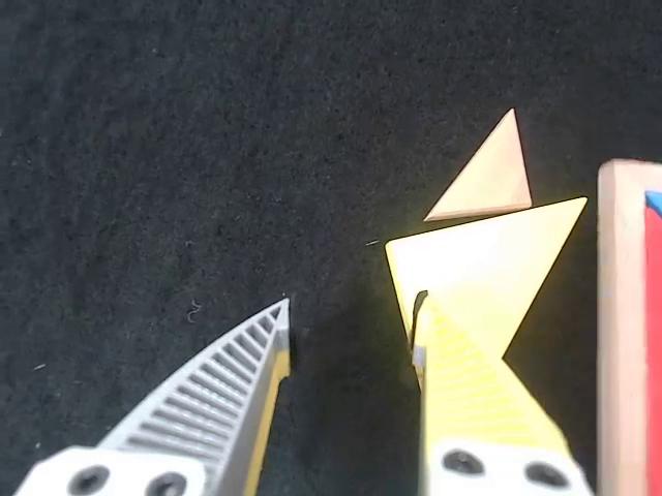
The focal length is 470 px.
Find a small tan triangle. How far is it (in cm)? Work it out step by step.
Location: (491, 176)
Opposite edges: (467, 163), (525, 208)
Apparent size = sqrt((525 - 467)^2 + (208 - 163)^2) = 73 px
Real size: about 2.5 cm
Depth = focal length * real size / apparent size = 470 * 2.5 / 73 = 16.1 cm
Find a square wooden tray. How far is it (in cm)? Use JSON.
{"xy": [621, 311], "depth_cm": 15.2}
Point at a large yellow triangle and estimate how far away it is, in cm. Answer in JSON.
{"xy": [486, 264], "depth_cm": 14.9}
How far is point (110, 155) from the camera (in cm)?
15.6
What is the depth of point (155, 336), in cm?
14.7
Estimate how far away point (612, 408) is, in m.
0.15
